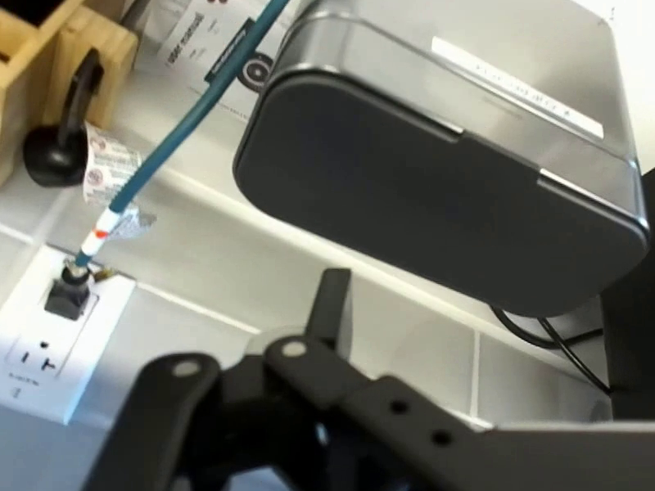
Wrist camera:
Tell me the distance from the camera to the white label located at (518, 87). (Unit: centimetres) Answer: 34.0 cm
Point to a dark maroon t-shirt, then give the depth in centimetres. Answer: No dark maroon t-shirt visible
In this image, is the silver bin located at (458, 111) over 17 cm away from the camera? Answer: Yes
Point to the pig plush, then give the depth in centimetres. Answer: Not in this picture
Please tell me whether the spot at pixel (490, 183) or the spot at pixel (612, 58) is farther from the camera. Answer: The spot at pixel (612, 58)
